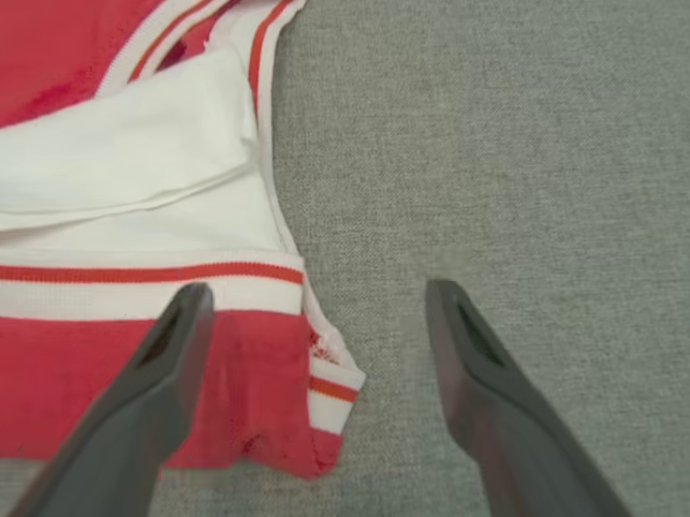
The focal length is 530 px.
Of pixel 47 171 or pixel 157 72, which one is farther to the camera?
pixel 157 72

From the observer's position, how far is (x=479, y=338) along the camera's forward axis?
0.091m

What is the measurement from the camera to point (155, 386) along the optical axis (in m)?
0.077

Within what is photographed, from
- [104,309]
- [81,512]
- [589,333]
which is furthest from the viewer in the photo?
[589,333]

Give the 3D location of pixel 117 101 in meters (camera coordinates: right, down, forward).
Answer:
(-0.067, -0.046, 0.149)

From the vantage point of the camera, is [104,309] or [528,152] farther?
[528,152]

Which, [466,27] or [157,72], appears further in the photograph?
[466,27]

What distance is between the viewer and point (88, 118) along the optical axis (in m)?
0.147

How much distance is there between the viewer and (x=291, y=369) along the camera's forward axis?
0.427 feet

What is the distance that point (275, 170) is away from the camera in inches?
6.51

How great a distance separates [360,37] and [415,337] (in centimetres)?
11.1

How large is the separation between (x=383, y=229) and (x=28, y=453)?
11.5 centimetres

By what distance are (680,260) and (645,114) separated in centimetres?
5.4

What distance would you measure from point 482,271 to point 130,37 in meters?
0.137

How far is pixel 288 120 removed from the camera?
0.173 meters

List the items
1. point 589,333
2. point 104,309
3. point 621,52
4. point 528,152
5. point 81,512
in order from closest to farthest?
point 81,512, point 104,309, point 589,333, point 528,152, point 621,52

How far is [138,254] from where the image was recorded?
0.440ft

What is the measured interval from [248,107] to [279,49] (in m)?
0.046

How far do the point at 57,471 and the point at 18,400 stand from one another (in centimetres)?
8.1

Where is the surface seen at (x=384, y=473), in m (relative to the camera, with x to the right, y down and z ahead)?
(0.010, 0.055, 0.137)

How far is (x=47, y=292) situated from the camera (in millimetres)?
131

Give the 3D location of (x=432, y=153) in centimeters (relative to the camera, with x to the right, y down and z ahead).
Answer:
(2.8, -3.4, 17.3)

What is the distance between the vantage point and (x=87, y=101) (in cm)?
15.1
